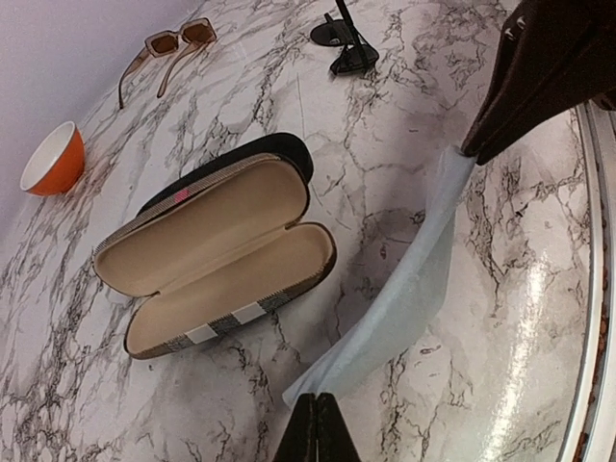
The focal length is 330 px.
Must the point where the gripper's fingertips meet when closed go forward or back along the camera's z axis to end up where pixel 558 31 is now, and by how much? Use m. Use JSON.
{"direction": "back", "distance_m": 0.020}

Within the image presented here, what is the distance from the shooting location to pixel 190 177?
9.52 inches

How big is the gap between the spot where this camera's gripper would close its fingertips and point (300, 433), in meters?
0.024

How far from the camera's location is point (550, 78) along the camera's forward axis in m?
0.086

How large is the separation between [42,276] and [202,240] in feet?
0.873

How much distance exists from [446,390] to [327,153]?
19.7 centimetres

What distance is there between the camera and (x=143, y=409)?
197mm

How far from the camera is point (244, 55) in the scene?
0.387m

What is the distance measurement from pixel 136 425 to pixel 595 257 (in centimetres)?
35.3

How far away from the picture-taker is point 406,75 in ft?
0.944

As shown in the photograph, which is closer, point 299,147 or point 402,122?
point 299,147

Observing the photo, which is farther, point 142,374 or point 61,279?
point 61,279

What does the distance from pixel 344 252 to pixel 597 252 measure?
185 mm

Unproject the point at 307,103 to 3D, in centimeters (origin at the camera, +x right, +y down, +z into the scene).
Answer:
(-0.6, -13.1, 30.1)

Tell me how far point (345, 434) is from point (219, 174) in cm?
15.3

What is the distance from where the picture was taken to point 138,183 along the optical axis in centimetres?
31.6

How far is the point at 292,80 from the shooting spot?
0.328 m

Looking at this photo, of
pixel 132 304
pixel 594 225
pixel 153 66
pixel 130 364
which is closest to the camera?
pixel 594 225

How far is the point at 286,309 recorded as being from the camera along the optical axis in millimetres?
209

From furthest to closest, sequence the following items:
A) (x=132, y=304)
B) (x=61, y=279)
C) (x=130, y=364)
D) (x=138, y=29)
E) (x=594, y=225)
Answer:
(x=138, y=29)
(x=61, y=279)
(x=132, y=304)
(x=130, y=364)
(x=594, y=225)

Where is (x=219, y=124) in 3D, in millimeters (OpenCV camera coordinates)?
(-100, -120, 321)

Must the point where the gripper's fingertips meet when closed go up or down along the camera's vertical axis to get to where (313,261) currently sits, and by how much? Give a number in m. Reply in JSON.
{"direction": "up", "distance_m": 0.040}

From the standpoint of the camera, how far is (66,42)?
15.61 inches

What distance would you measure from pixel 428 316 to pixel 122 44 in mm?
712

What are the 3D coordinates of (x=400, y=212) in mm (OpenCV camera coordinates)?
(60, -18, 220)

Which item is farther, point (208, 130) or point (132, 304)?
point (208, 130)

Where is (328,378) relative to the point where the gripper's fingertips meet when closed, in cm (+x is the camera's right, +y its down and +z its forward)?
(0.4, -0.8, 0.4)
